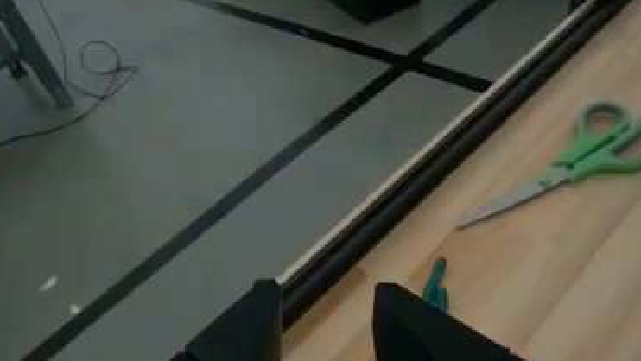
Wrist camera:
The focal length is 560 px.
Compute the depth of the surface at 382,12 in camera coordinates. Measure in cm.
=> 245.3cm
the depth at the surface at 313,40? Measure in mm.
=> 2449mm
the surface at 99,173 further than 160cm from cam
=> yep
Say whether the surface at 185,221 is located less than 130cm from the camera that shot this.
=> nope
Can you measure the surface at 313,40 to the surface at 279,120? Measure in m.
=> 0.548m
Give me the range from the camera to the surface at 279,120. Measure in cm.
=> 207.2cm
